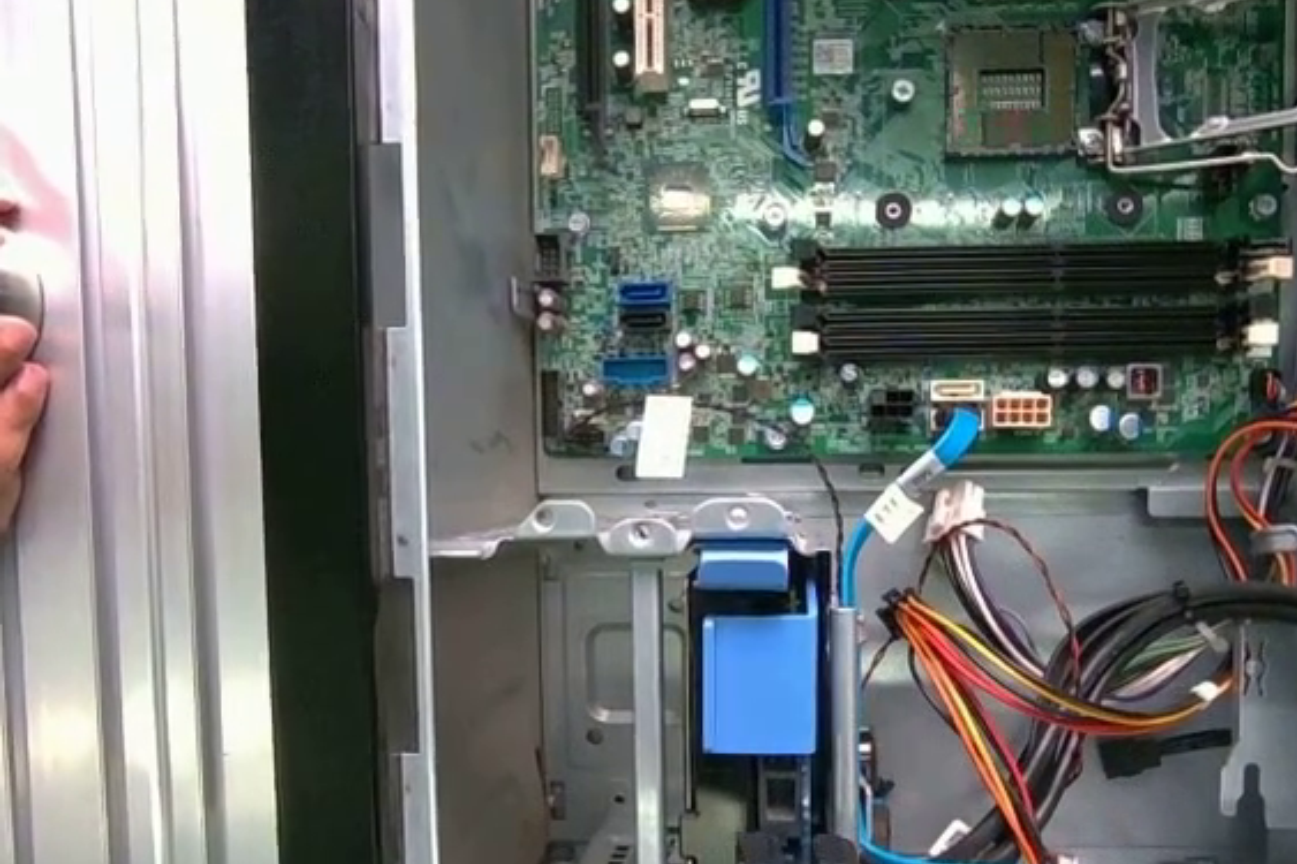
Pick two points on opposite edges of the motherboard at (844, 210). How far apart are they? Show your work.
True size ≈ 24.7 cm
Edges: (537, 210), (1282, 210)
Size in the image = 1282 - 537 = 745 px
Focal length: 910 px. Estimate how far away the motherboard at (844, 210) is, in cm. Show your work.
Depth = focal length · true size / size in the image = 910 · 24.7 / 745 = 30.2 cm
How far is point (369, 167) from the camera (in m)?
0.160
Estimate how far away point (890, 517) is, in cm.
26.1
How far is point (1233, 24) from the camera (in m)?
0.294
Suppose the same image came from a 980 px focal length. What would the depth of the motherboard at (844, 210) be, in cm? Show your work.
Depth = focal length · true size / size in the image = 980 · 24.7 / 745 = 32.5 cm
